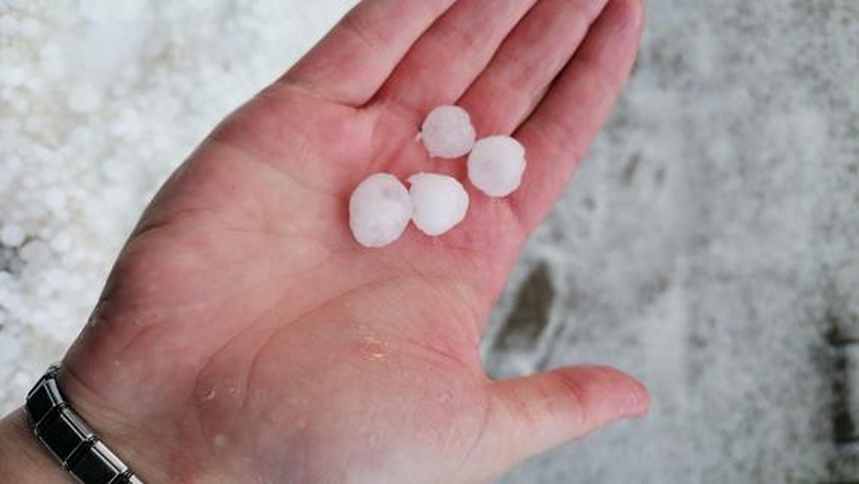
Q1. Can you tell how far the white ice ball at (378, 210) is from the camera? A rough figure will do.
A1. 350 mm

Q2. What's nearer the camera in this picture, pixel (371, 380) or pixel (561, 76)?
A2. Pixel (371, 380)

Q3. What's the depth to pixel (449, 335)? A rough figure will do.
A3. 347 mm

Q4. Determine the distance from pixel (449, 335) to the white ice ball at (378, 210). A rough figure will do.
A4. 38 mm

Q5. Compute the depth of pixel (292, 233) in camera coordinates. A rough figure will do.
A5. 353 mm

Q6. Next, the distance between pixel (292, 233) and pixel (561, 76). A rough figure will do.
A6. 100 mm

